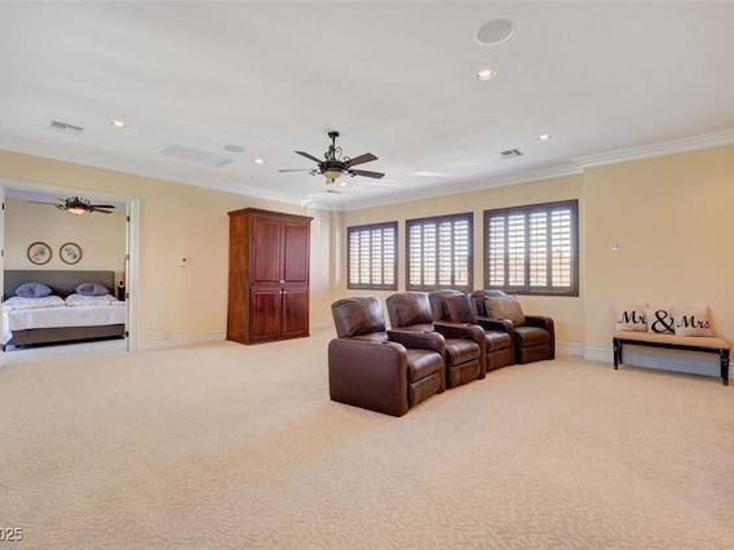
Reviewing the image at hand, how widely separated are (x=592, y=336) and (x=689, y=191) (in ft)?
7.33

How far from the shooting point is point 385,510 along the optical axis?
6.62 feet

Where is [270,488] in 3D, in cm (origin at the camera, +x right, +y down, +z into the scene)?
(-56, 125, 221)

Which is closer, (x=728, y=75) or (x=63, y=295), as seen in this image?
(x=728, y=75)

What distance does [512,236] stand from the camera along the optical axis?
6572mm

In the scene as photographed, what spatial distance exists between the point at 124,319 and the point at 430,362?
6.28 meters

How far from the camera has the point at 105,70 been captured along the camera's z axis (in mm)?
3146

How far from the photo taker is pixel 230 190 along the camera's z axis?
7.18 m

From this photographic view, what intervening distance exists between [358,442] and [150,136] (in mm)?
4373

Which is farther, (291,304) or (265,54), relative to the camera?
(291,304)

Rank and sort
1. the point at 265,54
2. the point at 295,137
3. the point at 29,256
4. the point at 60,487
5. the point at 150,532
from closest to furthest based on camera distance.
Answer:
the point at 150,532 → the point at 60,487 → the point at 265,54 → the point at 295,137 → the point at 29,256

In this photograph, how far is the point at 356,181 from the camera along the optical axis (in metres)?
6.96

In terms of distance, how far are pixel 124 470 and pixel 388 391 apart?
1.99 meters

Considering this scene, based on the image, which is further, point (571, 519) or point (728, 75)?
point (728, 75)

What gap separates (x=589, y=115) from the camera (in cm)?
409

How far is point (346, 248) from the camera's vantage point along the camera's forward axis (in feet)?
30.4

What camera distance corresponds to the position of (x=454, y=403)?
3.70 meters

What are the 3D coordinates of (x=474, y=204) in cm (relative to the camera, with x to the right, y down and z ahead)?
(199, -130, 706)

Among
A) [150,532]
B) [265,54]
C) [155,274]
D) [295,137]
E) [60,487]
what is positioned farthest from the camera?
[155,274]

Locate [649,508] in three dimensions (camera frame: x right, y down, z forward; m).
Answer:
(1.52, 1.26, 2.06)

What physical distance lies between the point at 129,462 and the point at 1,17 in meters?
3.09

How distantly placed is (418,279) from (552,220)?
278cm

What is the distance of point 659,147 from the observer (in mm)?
4989
